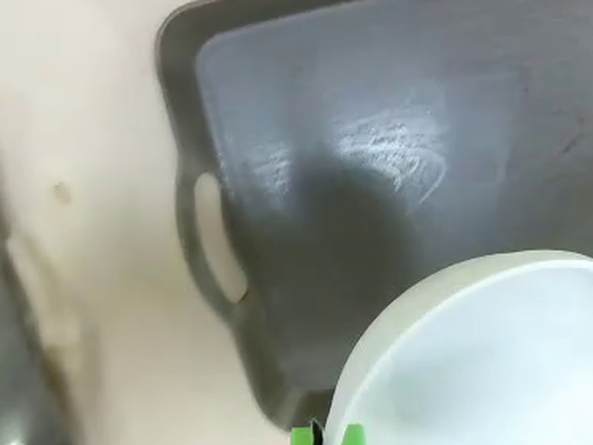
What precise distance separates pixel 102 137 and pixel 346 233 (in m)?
0.167

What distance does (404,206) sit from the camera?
37.3cm

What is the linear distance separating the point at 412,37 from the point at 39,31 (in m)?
0.238

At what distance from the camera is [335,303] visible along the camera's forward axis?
38.1 centimetres

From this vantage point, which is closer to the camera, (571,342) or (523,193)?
(571,342)

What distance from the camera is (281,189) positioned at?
0.363 meters

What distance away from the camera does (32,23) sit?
0.329 m

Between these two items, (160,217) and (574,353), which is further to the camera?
(160,217)

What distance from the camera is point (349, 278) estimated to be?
0.379 metres

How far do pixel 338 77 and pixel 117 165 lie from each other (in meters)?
0.149

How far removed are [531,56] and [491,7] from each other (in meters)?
0.044

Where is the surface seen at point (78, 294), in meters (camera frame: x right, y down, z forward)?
(-0.145, 0.047, 0.365)

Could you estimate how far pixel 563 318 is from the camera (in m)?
0.157

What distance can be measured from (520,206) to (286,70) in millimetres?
184

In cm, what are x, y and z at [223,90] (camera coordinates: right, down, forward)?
(-4.5, -8.2, 34.8)

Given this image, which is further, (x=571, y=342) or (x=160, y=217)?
(x=160, y=217)

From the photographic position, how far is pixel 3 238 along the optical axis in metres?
0.352

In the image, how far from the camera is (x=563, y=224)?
388mm

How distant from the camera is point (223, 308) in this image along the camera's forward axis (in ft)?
1.226

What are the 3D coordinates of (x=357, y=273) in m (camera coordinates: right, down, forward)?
(0.040, 0.033, 0.378)

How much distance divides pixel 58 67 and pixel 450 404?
0.994 feet
